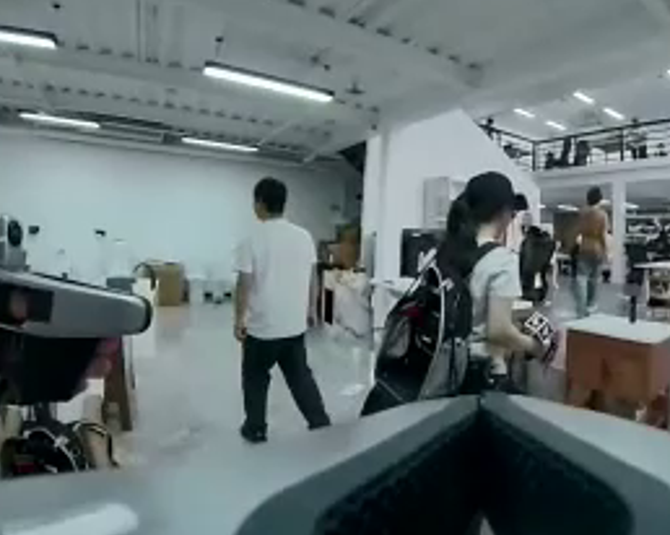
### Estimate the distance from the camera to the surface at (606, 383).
~6.4 ft

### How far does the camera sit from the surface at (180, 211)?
~21.7 ft

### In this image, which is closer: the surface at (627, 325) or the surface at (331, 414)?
The surface at (627, 325)

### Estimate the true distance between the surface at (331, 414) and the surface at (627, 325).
~7.0 ft

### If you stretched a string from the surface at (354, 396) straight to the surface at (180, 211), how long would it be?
~15.4 ft

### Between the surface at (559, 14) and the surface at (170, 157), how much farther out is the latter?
~14.2 ft

